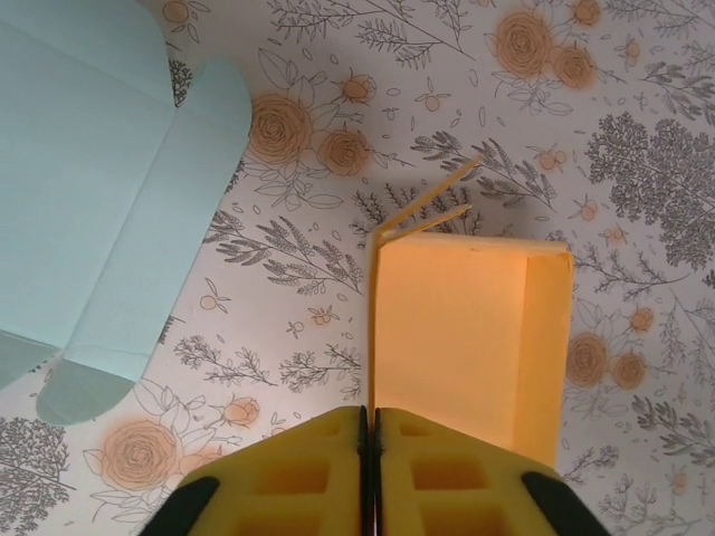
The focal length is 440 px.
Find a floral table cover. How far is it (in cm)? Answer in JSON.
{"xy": [582, 99], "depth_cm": 29.7}
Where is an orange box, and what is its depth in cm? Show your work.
Position in the image: (470, 312)
Endpoints: (371, 302), (569, 322)
Size in pixels = sqrt((569 - 371)^2 + (322 - 302)^2) = 199 px
Actual size ≈ 11.1 cm
Distance = focal length * actual size / size in pixels = 440 * 11.1 / 199 = 24.5 cm
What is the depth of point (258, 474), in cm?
6.6
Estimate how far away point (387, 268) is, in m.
0.253
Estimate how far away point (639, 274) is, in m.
0.317
